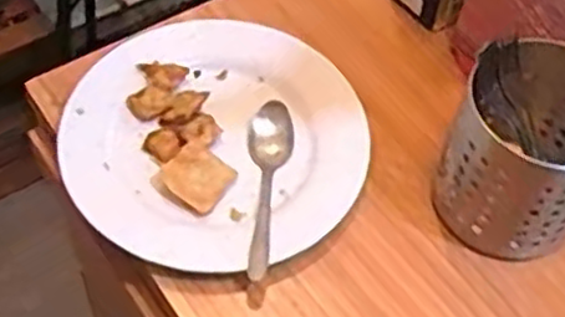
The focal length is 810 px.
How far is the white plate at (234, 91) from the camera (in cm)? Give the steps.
Edges: (56, 145), (370, 145)
True span ≈ 26.8 cm
Span in the image = 370 − 56 = 314 px
Depth = focal length × true span ÷ span in the image = 810 × 26.8 ÷ 314 = 69.1 cm
